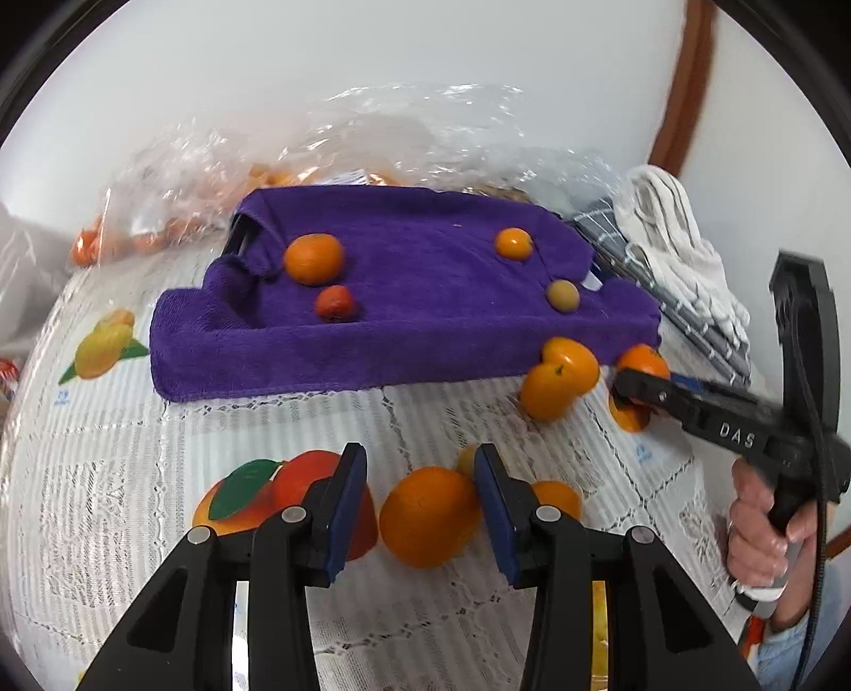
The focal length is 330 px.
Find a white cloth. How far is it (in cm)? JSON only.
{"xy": [657, 224], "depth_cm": 31.3}
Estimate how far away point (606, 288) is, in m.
0.268
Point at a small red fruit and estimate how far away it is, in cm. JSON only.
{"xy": [335, 303], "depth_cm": 17.8}
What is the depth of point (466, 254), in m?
0.268
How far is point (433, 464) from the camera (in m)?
0.149
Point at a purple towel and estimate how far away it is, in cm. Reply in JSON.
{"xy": [223, 342], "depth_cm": 12.7}
